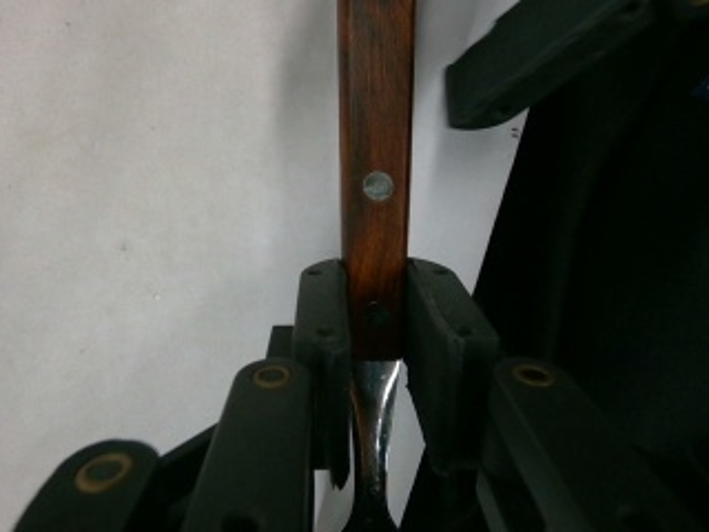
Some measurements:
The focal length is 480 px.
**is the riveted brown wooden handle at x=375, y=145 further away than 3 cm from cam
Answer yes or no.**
Yes.

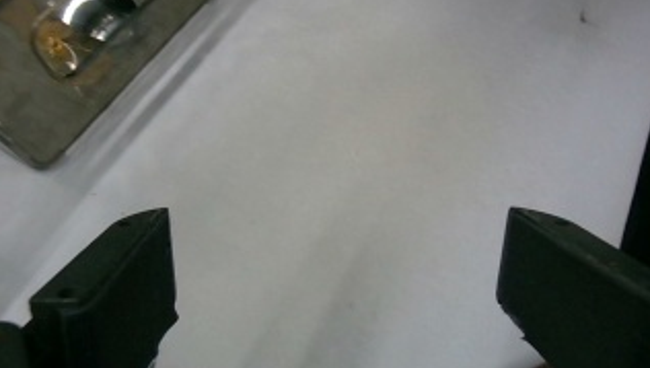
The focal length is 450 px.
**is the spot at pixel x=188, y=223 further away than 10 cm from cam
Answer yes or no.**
Yes.

